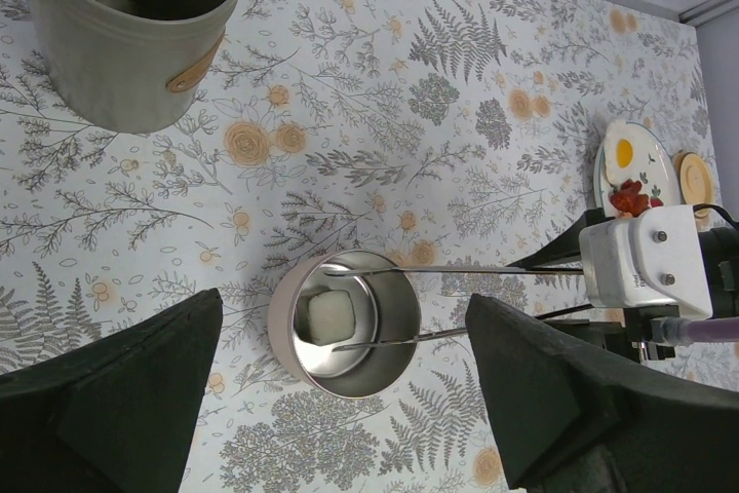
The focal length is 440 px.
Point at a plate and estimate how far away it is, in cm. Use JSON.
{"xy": [655, 169], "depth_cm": 67.0}
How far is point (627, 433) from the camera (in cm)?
6.5
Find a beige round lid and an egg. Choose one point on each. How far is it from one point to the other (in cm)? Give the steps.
Beige round lid: at (698, 190), depth: about 72.3 cm
Egg: at (625, 138), depth: about 61.1 cm
Gap in the image plane: about 20.0 cm
Depth gap = 72.3 - 61.1 = 11.2 cm
Total distance = sqrt(gap in the image plane^2 + depth gap^2) = sqrt(20.0^2 + 11.2^2) = 22.9 cm
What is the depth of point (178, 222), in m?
0.345
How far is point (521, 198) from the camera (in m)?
0.535
